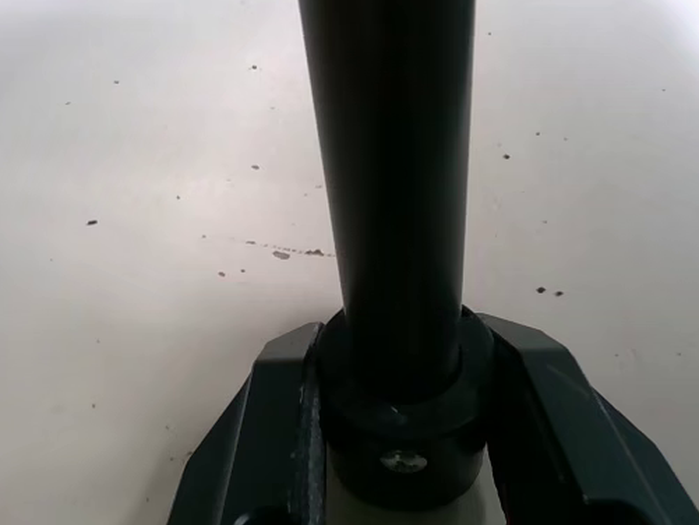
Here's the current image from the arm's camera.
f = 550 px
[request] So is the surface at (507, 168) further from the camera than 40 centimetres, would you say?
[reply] no
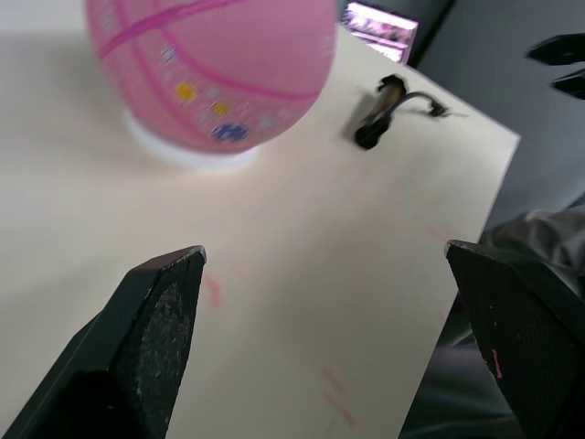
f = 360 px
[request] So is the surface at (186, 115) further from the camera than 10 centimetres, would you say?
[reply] yes
